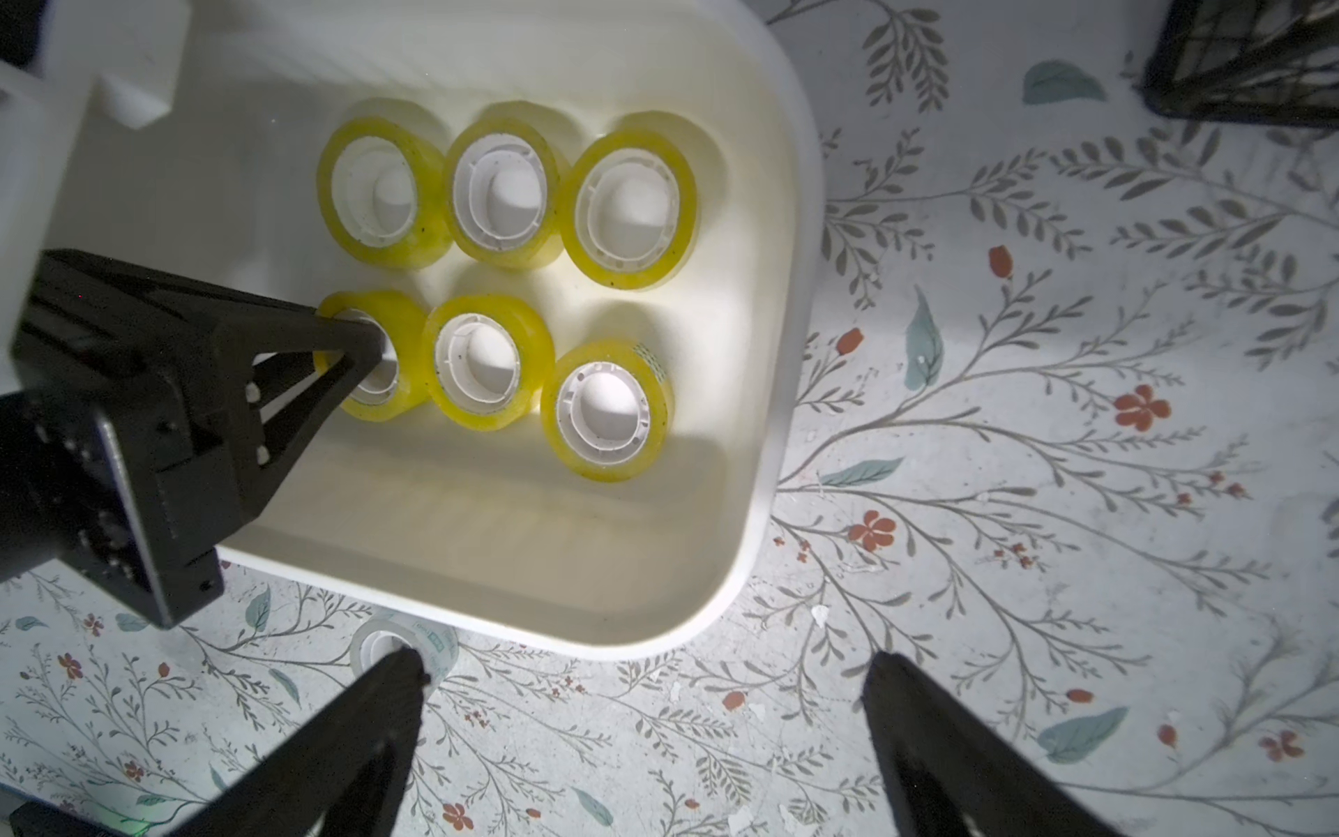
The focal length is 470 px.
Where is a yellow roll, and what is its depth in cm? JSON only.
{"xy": [607, 405], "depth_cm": 18.9}
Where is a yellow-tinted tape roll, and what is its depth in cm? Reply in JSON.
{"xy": [379, 161], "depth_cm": 18.2}
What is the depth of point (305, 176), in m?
0.194
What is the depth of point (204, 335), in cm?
11.7
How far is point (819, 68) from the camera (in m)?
0.152
